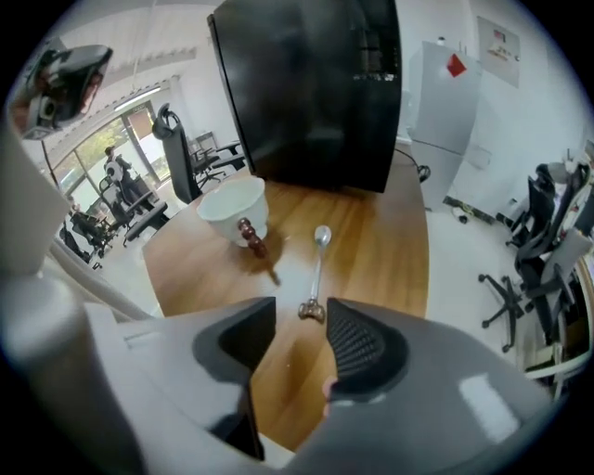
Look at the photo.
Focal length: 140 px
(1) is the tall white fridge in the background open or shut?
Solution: shut
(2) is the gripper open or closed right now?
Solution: the gripper is open.
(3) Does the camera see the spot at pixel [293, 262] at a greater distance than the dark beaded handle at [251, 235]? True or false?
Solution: true
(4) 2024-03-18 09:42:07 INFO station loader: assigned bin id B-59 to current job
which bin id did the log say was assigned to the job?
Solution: B-59
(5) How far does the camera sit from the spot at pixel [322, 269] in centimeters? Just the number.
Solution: 18.1
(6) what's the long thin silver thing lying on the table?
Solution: a spoon
